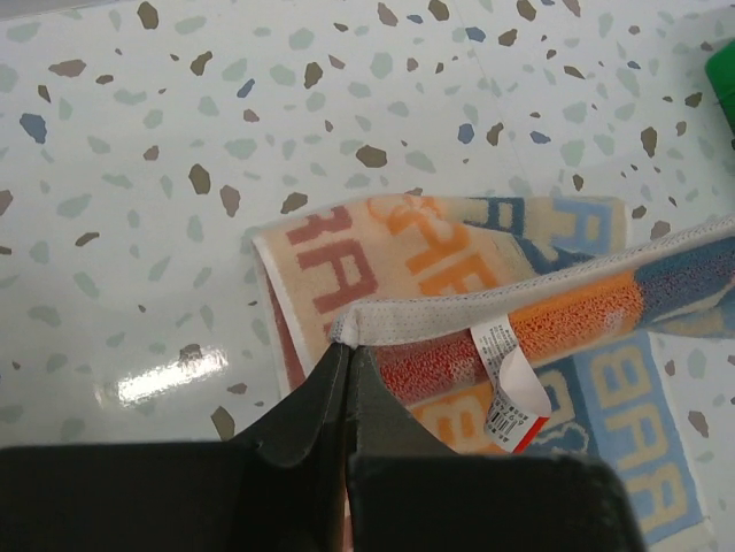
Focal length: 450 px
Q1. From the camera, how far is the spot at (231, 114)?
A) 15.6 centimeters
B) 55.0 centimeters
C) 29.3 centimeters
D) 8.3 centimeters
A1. C) 29.3 centimeters

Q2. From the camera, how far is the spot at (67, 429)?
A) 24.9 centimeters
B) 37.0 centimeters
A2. A) 24.9 centimeters

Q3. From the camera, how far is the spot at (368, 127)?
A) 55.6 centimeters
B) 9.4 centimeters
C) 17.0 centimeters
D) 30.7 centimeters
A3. D) 30.7 centimeters

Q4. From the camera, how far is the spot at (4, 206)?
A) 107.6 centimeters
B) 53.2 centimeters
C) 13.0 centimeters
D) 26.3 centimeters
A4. D) 26.3 centimeters

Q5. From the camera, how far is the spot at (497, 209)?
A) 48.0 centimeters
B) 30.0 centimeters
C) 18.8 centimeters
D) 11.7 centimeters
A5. B) 30.0 centimeters

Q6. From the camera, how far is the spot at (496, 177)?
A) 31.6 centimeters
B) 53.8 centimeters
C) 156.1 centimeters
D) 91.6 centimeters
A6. A) 31.6 centimeters

